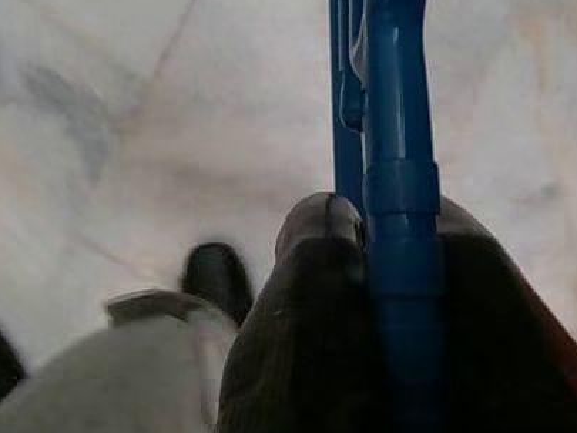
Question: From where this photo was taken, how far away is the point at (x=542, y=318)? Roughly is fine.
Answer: 0.06 m

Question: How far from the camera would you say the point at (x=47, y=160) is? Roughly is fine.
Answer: 0.61 m

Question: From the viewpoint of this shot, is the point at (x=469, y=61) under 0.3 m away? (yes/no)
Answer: No

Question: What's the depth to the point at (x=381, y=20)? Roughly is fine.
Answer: 0.07 m

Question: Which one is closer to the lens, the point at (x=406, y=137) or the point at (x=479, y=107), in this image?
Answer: The point at (x=406, y=137)

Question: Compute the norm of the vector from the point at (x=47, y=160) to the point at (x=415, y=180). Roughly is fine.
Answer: 0.62 m

